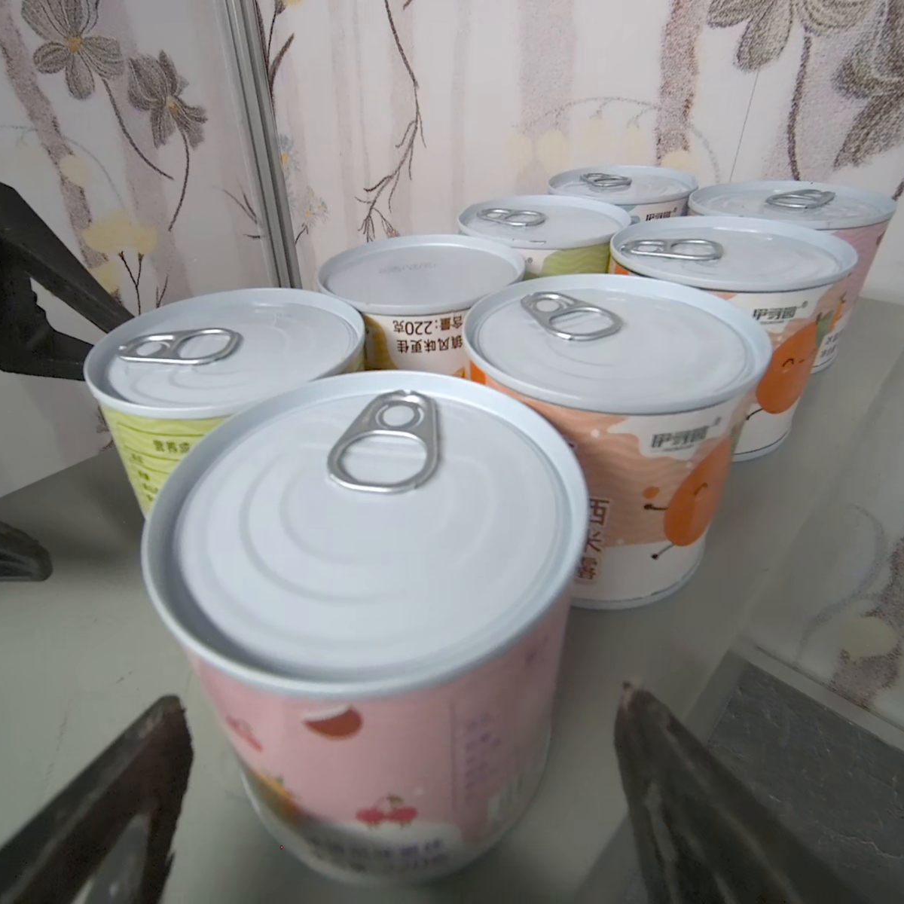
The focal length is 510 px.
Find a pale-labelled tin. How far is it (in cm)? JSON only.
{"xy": [634, 359], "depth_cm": 12.7}
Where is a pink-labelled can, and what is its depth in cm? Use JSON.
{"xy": [368, 525], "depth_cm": 8.7}
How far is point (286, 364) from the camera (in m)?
0.14
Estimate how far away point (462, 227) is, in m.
0.22
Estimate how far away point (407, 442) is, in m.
0.11
